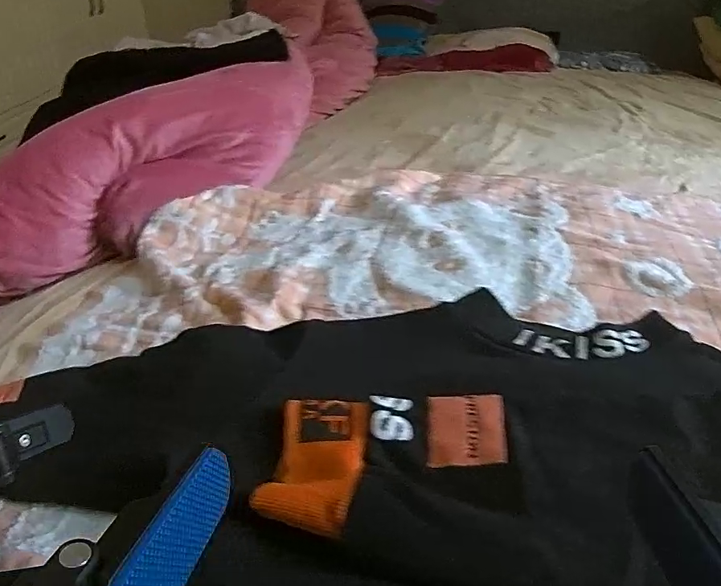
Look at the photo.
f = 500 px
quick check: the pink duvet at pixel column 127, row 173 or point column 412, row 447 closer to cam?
point column 412, row 447
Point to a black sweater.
column 593, row 478
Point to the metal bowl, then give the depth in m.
not in this picture
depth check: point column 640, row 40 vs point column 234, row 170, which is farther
point column 640, row 40
